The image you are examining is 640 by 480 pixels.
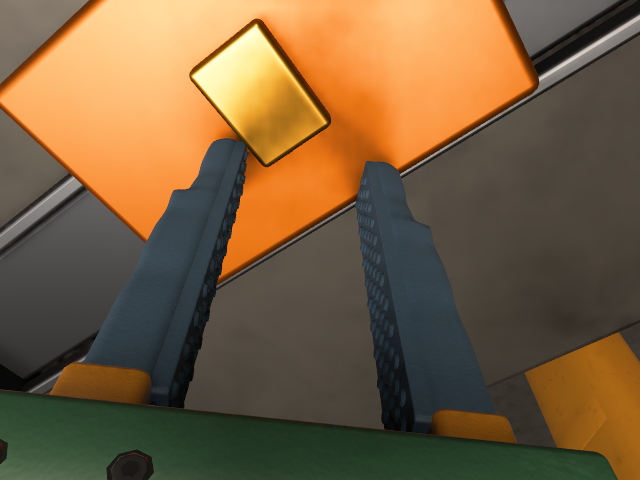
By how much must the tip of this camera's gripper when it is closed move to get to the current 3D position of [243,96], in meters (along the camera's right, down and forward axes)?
(-0.016, -0.020, -0.021)

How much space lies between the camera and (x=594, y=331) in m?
0.24

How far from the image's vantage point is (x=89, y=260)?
21.2 centimetres

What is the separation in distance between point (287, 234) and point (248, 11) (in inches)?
2.88

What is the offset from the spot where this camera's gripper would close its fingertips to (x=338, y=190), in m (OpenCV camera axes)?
(0.012, 0.005, 0.003)

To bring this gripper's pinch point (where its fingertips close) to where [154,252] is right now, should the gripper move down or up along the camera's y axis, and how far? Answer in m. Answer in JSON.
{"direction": "down", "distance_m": 0.024}

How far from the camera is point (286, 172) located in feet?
0.55

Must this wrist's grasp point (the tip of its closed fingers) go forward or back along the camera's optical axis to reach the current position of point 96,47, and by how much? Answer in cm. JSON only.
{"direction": "back", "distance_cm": 2.2}

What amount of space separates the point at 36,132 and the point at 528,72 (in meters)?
0.15

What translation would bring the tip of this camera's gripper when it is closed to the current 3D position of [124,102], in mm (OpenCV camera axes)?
(-54, -20, -13)

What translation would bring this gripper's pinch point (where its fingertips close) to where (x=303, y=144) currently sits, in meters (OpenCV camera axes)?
(0.000, -0.009, -0.006)

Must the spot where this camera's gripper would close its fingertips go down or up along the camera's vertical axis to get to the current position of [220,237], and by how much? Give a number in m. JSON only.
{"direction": "down", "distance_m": 0.021}

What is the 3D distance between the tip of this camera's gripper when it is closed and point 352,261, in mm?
67

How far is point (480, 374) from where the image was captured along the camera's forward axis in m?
0.09

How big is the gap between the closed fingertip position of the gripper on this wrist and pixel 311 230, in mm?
32

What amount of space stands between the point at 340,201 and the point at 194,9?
7.3 centimetres

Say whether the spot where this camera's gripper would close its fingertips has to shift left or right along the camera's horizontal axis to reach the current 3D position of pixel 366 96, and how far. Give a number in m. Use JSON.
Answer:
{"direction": "right", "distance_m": 0.019}

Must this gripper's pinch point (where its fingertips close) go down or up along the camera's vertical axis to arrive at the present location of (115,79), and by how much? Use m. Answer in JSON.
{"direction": "up", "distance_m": 0.026}

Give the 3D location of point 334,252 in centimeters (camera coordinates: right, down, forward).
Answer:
(0.6, 0.5, 22.0)

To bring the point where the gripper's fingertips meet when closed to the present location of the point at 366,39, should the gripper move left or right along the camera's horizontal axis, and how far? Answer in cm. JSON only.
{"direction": "right", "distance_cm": 1.9}
